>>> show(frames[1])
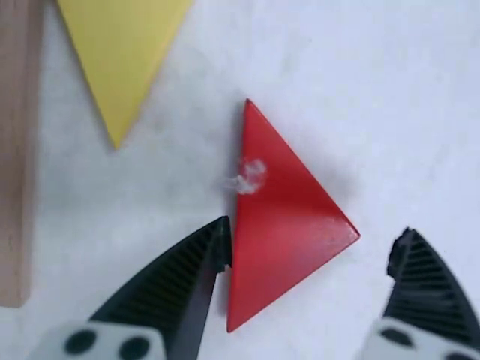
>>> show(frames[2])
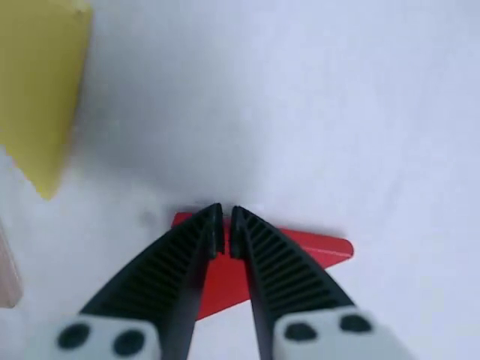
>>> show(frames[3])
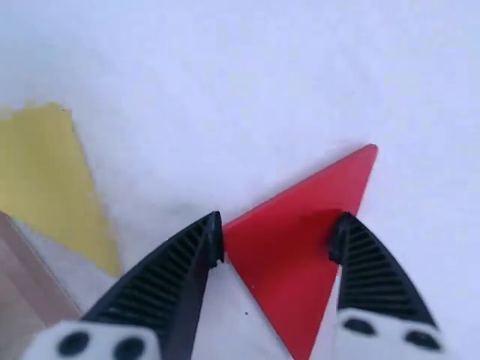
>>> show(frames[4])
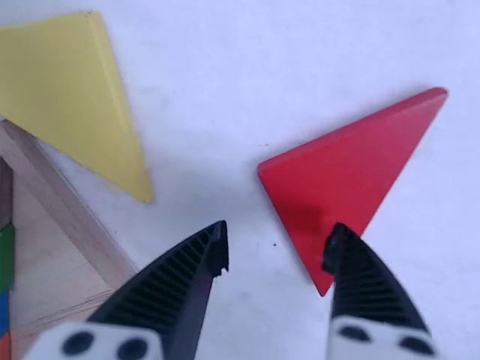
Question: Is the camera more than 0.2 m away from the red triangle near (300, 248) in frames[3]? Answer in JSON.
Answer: {"estimate": false}

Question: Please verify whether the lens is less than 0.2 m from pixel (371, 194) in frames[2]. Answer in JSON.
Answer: {"estimate": true}

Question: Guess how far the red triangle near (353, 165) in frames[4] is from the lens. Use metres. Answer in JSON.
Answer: {"estimate_m": 0.126}

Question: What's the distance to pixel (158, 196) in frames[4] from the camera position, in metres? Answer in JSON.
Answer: {"estimate_m": 0.142}

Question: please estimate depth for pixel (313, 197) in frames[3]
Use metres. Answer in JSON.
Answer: {"estimate_m": 0.123}

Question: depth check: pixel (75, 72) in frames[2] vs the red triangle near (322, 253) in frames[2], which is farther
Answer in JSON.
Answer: {"estimate": "red triangle near (322, 253) in frames[2]"}

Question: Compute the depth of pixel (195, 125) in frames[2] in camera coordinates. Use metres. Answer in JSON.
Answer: {"estimate_m": 0.119}

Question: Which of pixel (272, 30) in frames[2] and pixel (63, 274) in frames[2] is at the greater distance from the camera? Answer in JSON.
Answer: {"estimate": "pixel (63, 274) in frames[2]"}

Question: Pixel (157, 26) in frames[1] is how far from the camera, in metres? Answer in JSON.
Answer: {"estimate_m": 0.111}

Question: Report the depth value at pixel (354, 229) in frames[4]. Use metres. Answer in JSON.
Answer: {"estimate_m": 0.140}

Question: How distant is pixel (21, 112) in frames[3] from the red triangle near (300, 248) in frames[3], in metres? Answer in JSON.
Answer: {"estimate_m": 0.120}

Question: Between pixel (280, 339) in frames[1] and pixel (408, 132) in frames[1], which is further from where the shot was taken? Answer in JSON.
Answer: {"estimate": "pixel (280, 339) in frames[1]"}

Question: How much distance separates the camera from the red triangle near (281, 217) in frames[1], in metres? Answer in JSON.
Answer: {"estimate_m": 0.126}

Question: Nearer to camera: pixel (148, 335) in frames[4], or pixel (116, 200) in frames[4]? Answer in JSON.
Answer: {"estimate": "pixel (148, 335) in frames[4]"}

